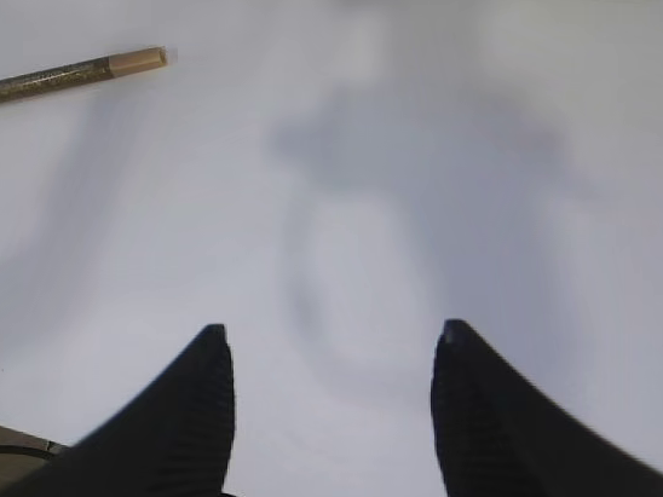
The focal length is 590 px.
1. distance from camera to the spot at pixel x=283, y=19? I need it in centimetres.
37.1 centimetres.
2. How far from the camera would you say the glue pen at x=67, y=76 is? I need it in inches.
14.5 inches.
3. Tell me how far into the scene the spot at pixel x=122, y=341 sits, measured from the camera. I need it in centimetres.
37.5 centimetres.
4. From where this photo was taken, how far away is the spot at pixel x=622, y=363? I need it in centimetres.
34.9 centimetres.
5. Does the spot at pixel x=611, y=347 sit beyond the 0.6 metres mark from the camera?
No.
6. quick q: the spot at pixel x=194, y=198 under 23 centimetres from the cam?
No.
